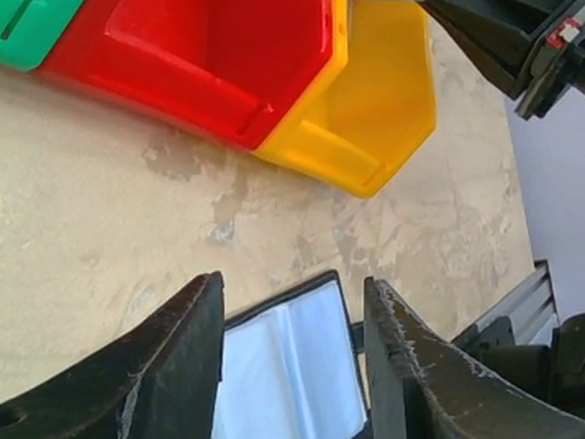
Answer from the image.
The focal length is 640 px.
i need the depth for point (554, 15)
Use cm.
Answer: That's 30.8 cm.
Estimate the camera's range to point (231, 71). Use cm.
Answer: I'd say 33.3 cm.
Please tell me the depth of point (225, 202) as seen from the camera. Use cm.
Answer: 34.9 cm from the camera.
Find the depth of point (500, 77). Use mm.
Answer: Roughly 343 mm.
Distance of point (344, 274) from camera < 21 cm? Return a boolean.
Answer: False
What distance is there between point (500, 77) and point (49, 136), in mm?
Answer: I get 232 mm.
